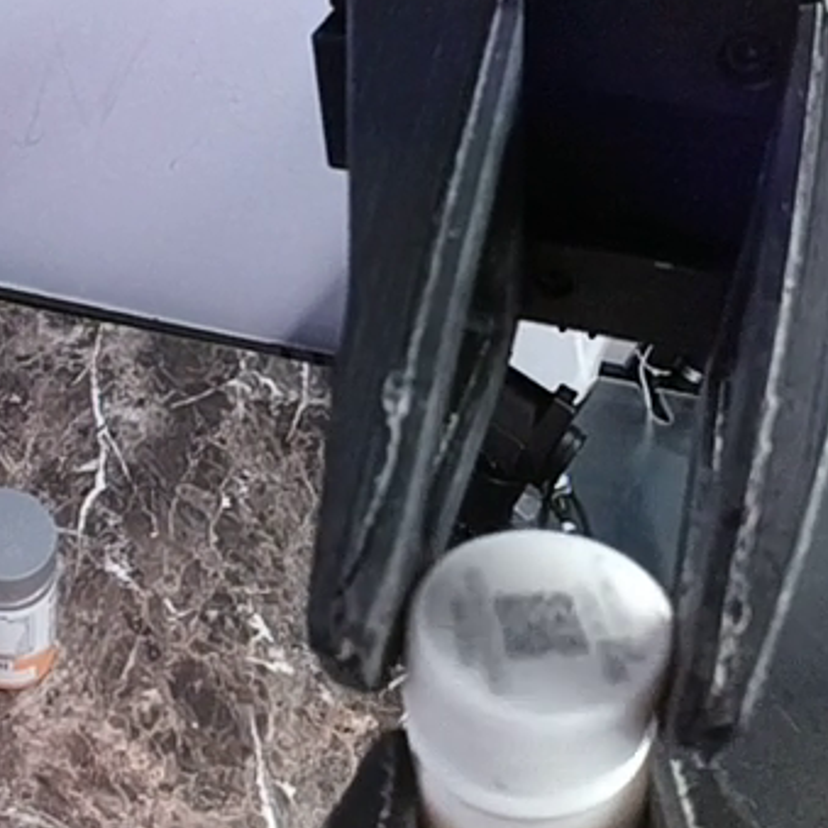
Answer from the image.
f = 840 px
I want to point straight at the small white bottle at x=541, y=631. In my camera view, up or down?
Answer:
Up
